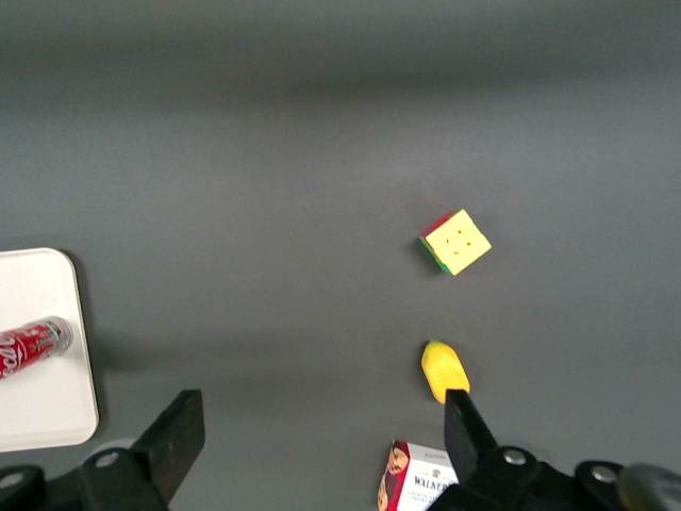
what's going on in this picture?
a robot gripper is over a grey surface with a white tray holding a red coke, a yellow-faced cube, a yellow fruit-like object and a red and white walkers box.
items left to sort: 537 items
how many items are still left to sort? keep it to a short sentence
there are 537 items left to sort.
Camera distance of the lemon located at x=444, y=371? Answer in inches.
19.6 inches
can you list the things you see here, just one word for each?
tray, coke, cube, fruit, box, gripper
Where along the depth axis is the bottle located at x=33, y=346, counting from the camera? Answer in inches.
18.8 inches
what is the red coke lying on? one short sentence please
it's lying on the white tray.
